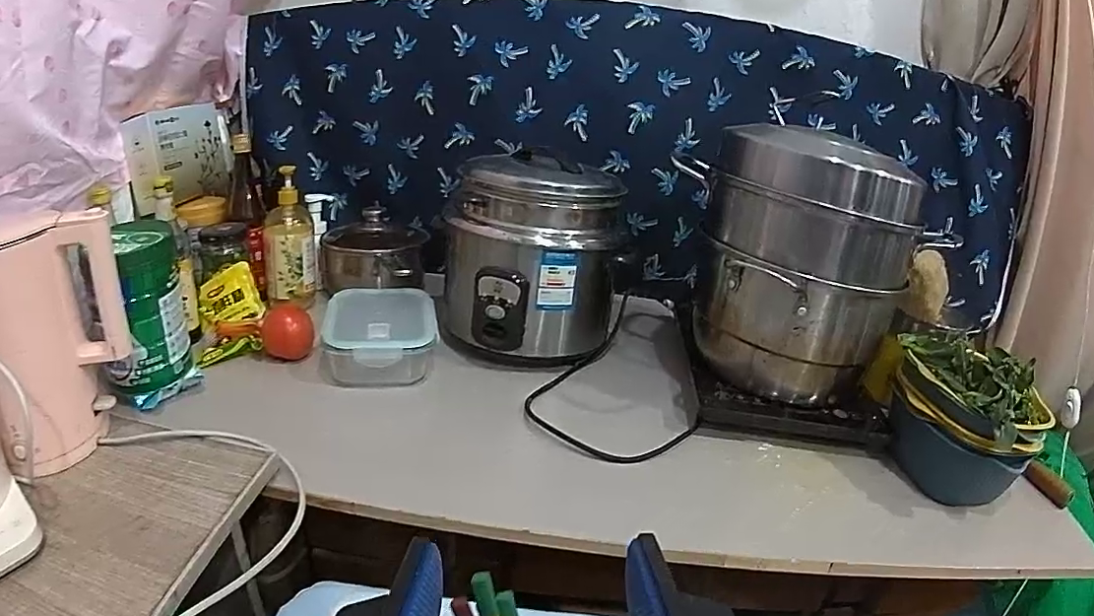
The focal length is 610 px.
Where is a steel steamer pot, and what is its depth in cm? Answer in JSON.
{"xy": [806, 265], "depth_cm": 62.4}
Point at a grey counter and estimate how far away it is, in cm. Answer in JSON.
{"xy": [629, 472], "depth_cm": 64.4}
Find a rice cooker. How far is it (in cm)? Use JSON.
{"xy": [531, 275], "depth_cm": 74.8}
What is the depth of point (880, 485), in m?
0.66
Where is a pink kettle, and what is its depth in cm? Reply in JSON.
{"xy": [38, 334], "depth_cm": 42.9}
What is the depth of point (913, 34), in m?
0.85
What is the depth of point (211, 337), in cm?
76.8
